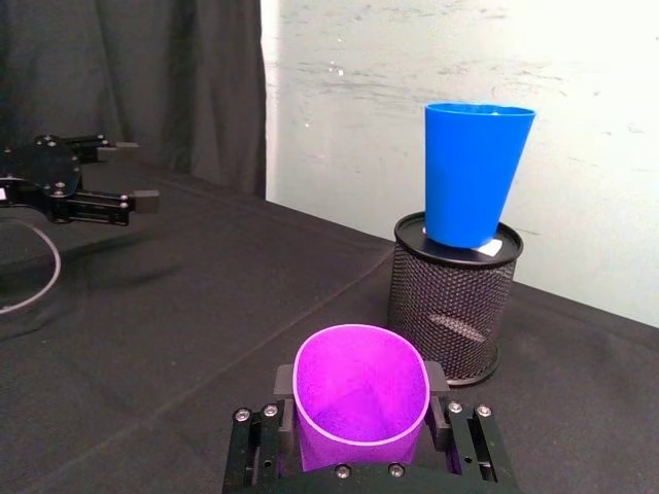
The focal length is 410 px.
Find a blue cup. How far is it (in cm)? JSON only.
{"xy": [475, 141], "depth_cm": 21.8}
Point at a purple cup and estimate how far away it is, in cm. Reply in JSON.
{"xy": [360, 376], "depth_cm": 17.0}
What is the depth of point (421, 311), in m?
0.266
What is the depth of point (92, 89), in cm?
70.4
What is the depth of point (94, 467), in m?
0.212
